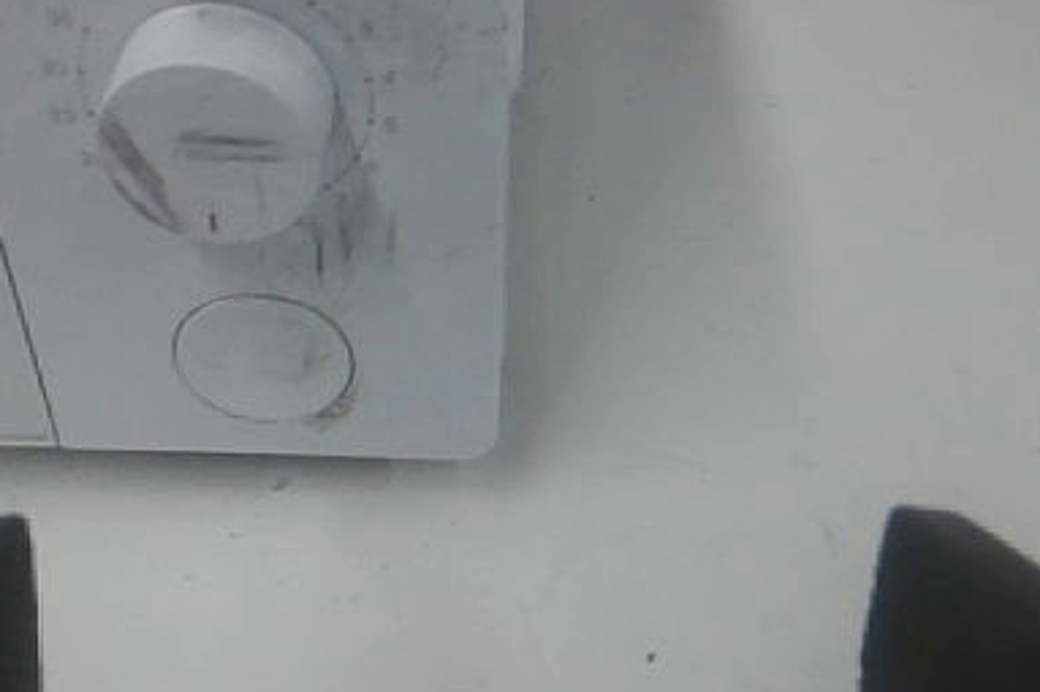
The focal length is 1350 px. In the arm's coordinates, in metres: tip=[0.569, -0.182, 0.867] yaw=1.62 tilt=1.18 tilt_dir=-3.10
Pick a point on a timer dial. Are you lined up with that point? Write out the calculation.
Timer dial: pixel (221, 120)
Going straight down, the gripper lands: below the picture
Error right in the picture ≈ -0.033 m
Error up in the picture ≈ 0.106 m
Picture right, in the arm's axes = (cos(yaw), sin(yaw)) = (cos(1.62), sin(1.62)) = (-0.049, 0.999)
Picture up, in the arm's axes = (-sin(yaw), cos(yaw)) = (-0.999, -0.049)
Move = error right × picture right + error up × picture up = -0.033 × (-0.049, 0.999) + 0.106 × (-0.999, -0.049) = (-0.104, -0.038) m
New position = tip + move = (0.569, -0.182) + (-0.104, -0.038) = (0.465, -0.220) m
Distance to move = √((-0.104)² + (-0.038)²) = 0.111 m
Lined up (within 0.02 m)? 0.111 ≥ 0.02, so no
